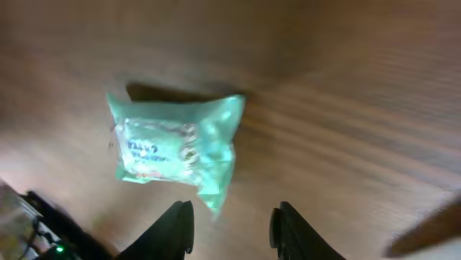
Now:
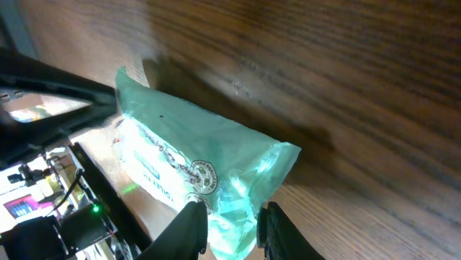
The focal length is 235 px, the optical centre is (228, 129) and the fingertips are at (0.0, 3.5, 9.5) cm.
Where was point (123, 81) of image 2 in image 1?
[115, 102]
